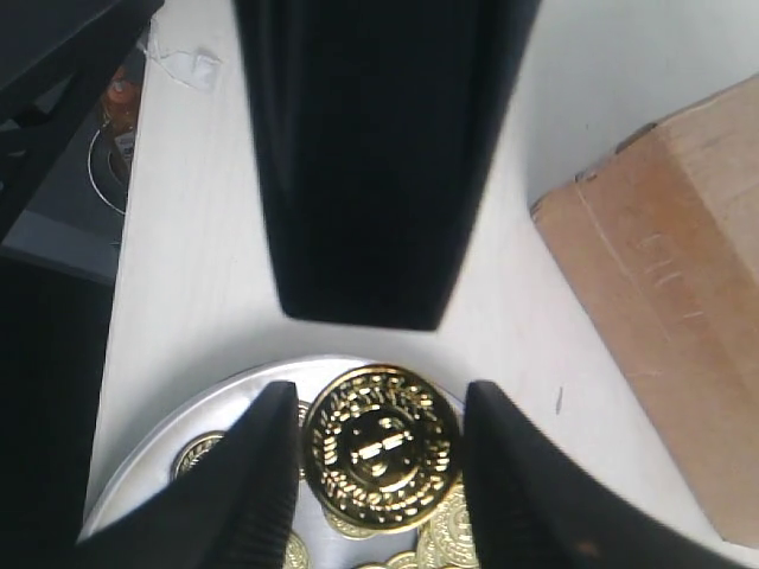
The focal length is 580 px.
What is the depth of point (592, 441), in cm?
29.7
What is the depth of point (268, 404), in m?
0.10
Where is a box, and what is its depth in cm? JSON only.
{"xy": [652, 234], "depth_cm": 24.8}
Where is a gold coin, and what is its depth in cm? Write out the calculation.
Location: (381, 432)
Opposite edges: (381, 365), (381, 531)
Apparent size = 531 − 365 = 166 px
Physical size ≈ 3.5 cm
Depth = focal length × physical size ÷ apparent size = 580 × 3.5 ÷ 166 = 12.2 cm
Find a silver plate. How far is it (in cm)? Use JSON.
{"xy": [144, 474], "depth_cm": 24.5}
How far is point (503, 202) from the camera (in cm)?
32.7
